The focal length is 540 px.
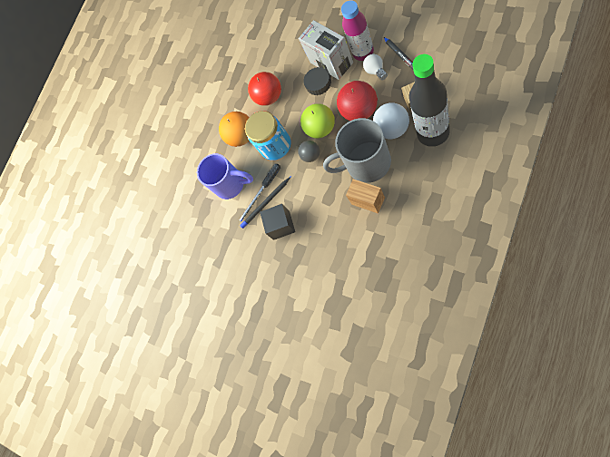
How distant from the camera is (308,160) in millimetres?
1050

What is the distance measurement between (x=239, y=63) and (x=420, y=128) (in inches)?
18.43

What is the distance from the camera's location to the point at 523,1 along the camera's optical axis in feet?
3.425

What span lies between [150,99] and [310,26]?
1.398 ft

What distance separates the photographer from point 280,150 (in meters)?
1.067

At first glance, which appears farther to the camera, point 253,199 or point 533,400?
point 533,400

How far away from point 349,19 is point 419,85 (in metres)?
0.245

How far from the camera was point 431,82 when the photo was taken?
2.743ft

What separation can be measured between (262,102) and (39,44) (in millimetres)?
645

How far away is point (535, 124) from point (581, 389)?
36.57 inches

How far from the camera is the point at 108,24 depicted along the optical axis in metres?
1.352

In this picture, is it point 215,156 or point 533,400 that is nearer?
point 215,156

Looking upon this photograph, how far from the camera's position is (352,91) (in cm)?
100.6

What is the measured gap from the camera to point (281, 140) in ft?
3.439

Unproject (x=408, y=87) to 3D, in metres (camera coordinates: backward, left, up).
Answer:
(-1.019, -0.194, 0.265)

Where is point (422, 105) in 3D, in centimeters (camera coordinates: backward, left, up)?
(-87.9, -18.9, 19.9)

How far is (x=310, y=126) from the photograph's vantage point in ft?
3.399

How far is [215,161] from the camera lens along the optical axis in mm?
1080

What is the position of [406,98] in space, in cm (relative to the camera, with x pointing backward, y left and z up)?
(-101.7, -18.9, 24.4)

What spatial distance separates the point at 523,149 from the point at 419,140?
17.8 cm
